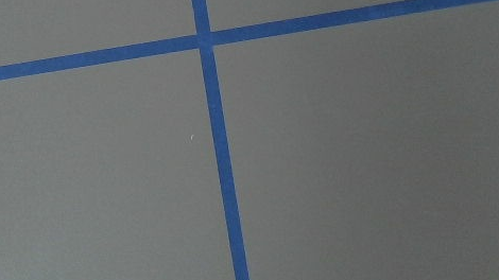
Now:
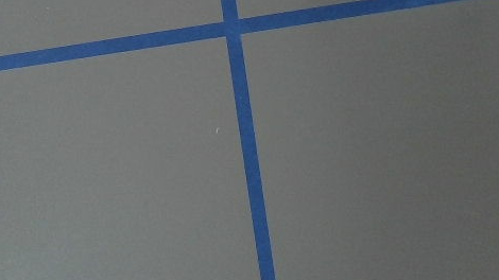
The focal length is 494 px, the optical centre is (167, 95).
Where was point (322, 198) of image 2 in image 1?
[292, 201]
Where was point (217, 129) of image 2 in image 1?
[191, 136]
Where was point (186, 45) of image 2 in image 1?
[161, 56]
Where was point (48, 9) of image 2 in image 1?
[30, 23]
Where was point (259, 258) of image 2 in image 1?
[233, 258]
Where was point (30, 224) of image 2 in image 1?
[15, 228]
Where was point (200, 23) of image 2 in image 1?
[174, 36]
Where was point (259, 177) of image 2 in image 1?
[232, 181]
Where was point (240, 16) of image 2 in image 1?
[212, 29]
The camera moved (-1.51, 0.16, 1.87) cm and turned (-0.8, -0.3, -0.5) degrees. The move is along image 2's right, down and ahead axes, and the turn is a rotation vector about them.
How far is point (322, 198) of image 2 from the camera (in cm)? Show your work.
In image 1: (292, 201)
Lens distortion: small
Corrected for the turn = (292, 201) rotated by (0.8, 0.3, 0.5) degrees = (293, 195)
Shift in x = 293 - 322 = -29 px
Pixels from centre = 293 - 167 = 126 px
Depth = (focal length × move right - pixels from centre × move ahead) / shift = (494 × (-1.51) - 126 × 1.87) / (-29) = (-745.94 - 235.62) / (-29) = -981.56 / (-29) = 33.8 cm
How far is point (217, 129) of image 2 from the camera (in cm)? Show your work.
In image 1: (191, 136)
Lens distortion: small
Corrected for the turn = (191, 136) rotated by (0.8, 0.3, 0.5) degrees = (193, 129)
Shift in x = 193 - 217 = -24 px
Pixels from centre = 193 - 167 = 26 px
Depth = (focal length × move right - pixels from centre × move ahead) / shift = (494 × (-1.51) - 26 × 1.87) / (-24) = (-745.94 - 48.62) / (-24) = -794.56 / (-24) = 33.1 cm
